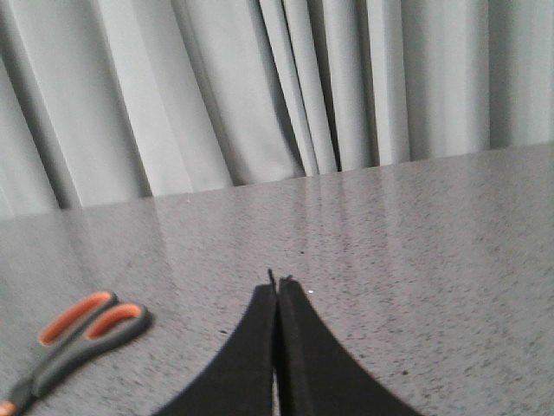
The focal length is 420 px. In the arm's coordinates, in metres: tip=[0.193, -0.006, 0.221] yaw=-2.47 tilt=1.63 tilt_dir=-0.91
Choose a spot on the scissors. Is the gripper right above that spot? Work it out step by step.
Scissors: at (80, 333)
Spot straight below the gripper: below the picture
Error right in the picture ≈ -0.170 m
Error up in the picture ≈ 0.171 m
Picture right, in the arm's axes = (cos(yaw), sin(yaw)) = (cos(-2.47), sin(-2.47)) = (-0.783, -0.622)
Picture up, in the arm's axes = (-sin(yaw), cos(yaw)) = (0.622, -0.783)
Move = error right * picture right + error up * picture up = -0.170 * (-0.783, -0.622) + 0.171 * (0.622, -0.783) = (0.239, -0.028) m
New position = tip + move = (0.193, -0.006) + (0.239, -0.028) = (0.432, -0.034) m
Length of the move = sqrt(0.239^2 + (-0.028)^2) = 0.241 m
Lined up (within 0.02 m)? 0.241 >= 0.02, so no
